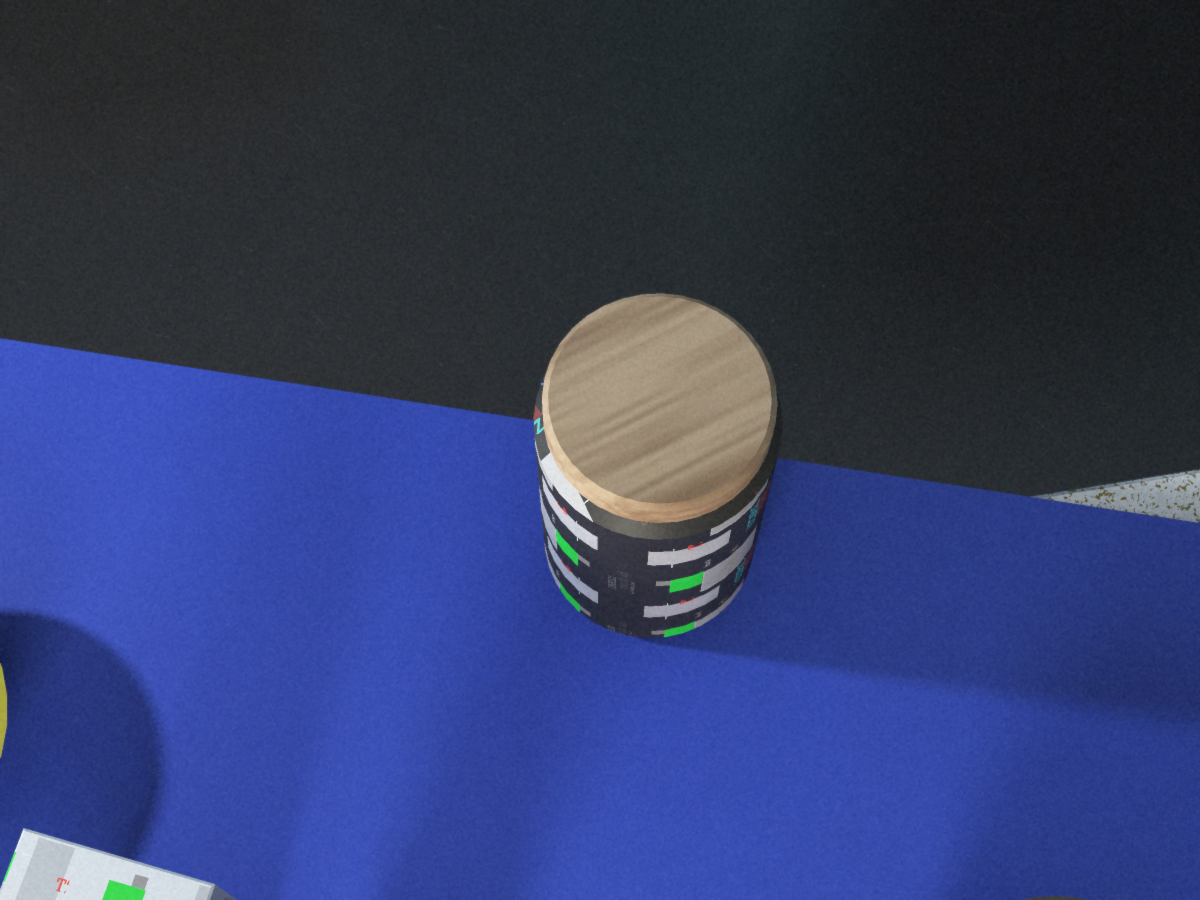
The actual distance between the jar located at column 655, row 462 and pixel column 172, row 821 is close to 9.6 inches.
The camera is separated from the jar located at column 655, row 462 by 23.2 inches.
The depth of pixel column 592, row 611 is 27.7 inches.
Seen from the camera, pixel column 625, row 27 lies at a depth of 66.0 inches.
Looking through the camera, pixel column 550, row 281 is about 62.5 inches away.
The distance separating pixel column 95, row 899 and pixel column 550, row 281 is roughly 41.5 inches.
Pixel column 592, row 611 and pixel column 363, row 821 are 4.5 inches apart.
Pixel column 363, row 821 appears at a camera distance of 27.4 inches.
